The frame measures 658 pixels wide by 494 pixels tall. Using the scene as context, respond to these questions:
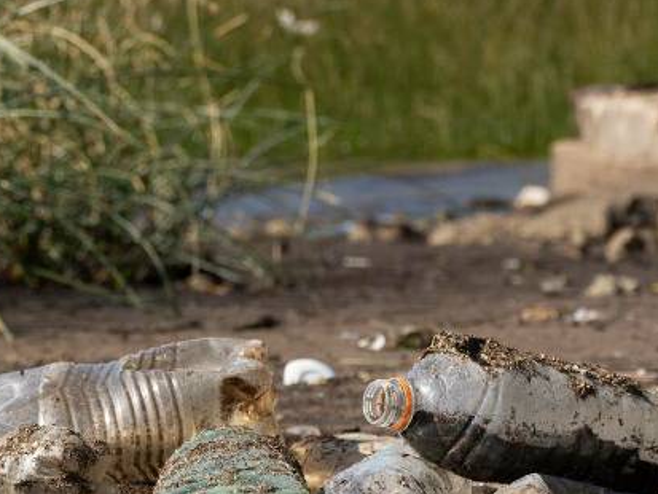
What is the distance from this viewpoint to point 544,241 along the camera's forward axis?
841cm

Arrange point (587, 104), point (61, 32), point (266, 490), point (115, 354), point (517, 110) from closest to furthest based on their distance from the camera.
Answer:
1. point (266, 490)
2. point (115, 354)
3. point (61, 32)
4. point (587, 104)
5. point (517, 110)

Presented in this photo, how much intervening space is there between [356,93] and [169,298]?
11215mm

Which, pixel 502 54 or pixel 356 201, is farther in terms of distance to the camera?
pixel 502 54

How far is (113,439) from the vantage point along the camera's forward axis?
3.02 metres

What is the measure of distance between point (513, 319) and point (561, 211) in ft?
10.3

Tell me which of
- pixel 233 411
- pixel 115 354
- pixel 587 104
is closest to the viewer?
pixel 233 411

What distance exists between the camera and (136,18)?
25.5 ft

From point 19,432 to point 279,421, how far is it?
1072mm

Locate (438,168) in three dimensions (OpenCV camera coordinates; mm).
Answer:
(895, -644, 13951)

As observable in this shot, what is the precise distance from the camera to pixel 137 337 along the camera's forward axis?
5.32 meters

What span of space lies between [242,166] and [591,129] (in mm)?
3710

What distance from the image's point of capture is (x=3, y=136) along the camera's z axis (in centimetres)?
622

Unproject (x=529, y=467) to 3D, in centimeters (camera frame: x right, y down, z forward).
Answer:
(32, 35, 276)

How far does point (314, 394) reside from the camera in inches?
160

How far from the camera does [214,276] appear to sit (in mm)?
6874

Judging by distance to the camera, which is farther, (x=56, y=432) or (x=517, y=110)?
(x=517, y=110)

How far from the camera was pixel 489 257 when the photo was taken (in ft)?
25.7

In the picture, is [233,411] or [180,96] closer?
[233,411]

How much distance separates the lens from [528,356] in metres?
2.77

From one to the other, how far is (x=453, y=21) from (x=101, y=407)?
15.9 meters

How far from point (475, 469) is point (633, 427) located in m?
0.28

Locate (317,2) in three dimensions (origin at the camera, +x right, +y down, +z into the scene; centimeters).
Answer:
(-11, -253, 1755)
